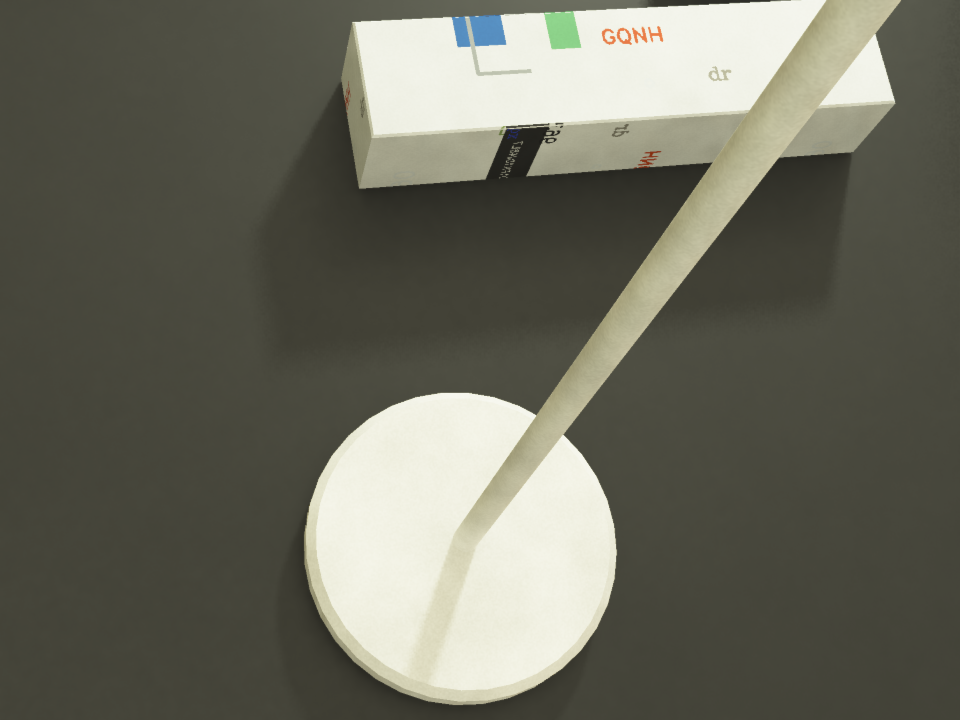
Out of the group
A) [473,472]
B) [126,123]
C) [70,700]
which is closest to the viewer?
[70,700]

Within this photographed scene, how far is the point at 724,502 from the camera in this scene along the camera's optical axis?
0.529m

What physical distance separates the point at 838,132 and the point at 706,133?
0.180 feet

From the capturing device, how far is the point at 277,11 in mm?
564

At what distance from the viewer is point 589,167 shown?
56.0 cm

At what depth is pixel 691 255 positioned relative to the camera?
278 millimetres

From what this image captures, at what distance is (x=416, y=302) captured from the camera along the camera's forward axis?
21.02 inches

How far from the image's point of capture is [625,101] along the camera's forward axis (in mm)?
532

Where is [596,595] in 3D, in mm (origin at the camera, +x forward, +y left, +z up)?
(495, -38, -76)

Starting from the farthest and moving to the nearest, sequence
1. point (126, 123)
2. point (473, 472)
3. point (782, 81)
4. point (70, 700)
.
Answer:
1. point (126, 123)
2. point (473, 472)
3. point (70, 700)
4. point (782, 81)

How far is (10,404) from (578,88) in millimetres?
217

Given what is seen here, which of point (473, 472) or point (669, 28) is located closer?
point (473, 472)

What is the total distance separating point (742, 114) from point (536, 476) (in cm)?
14.9

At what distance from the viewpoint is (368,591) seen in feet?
1.579

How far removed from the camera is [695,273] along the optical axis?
1.831ft

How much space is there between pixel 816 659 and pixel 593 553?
0.086 meters

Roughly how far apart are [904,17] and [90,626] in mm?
391

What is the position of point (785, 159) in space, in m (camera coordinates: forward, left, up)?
(0.582, -0.116, 0.076)

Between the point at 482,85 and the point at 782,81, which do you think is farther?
the point at 482,85

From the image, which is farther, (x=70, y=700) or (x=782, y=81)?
(x=70, y=700)

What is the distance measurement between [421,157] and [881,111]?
170 millimetres

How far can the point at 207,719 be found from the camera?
0.473 metres

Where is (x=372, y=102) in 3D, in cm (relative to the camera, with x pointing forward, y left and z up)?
(51.3, 3.6, 8.6)
